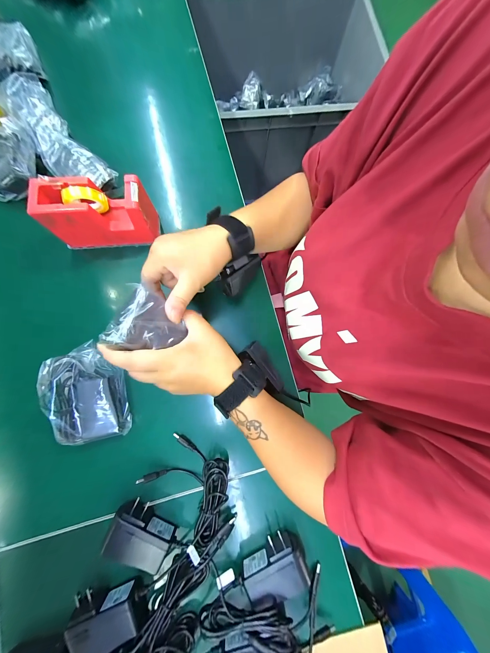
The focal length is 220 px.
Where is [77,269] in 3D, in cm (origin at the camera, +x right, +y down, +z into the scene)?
(-25.8, -8.7, 33.6)

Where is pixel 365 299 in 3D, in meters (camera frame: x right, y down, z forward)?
(0.112, -0.025, 0.203)

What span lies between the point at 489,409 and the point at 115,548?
36.4 cm

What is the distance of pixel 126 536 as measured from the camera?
24.0cm

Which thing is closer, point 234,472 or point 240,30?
point 234,472

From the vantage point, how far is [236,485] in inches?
11.07

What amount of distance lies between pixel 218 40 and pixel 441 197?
104.8 centimetres

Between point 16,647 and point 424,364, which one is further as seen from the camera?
point 16,647

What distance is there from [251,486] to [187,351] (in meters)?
0.203

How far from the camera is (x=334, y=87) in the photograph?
2.285 ft

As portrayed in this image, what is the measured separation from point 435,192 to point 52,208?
1.226 feet

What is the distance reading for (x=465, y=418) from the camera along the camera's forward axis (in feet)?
0.467

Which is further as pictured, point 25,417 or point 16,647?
point 25,417

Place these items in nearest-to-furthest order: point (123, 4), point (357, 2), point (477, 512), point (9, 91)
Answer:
point (477, 512)
point (9, 91)
point (123, 4)
point (357, 2)

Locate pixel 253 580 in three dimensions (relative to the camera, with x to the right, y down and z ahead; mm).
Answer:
(9, 276, 237)

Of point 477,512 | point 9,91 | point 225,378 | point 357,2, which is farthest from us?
point 357,2

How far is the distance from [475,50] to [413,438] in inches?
9.87

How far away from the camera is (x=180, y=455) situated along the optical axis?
28.4cm

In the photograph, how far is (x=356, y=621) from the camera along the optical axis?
26.2 centimetres

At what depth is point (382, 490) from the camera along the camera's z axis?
0.179m

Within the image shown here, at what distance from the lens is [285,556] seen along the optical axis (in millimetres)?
245

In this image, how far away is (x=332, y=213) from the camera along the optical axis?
21.1 cm

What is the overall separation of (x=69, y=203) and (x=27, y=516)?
39.0cm
